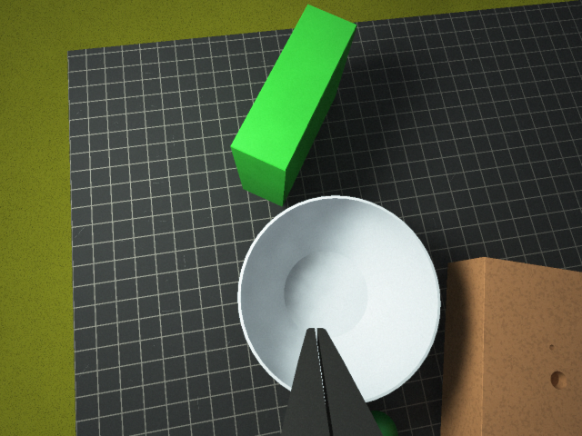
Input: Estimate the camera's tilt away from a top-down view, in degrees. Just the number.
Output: 13
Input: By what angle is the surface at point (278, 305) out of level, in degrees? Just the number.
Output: 44
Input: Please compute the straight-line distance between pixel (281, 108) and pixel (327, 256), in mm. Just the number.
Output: 178
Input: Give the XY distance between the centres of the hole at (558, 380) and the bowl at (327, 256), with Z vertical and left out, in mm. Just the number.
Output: 220
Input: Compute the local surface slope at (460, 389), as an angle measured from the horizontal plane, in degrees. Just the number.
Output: 90
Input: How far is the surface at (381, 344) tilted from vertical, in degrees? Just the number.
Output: 33
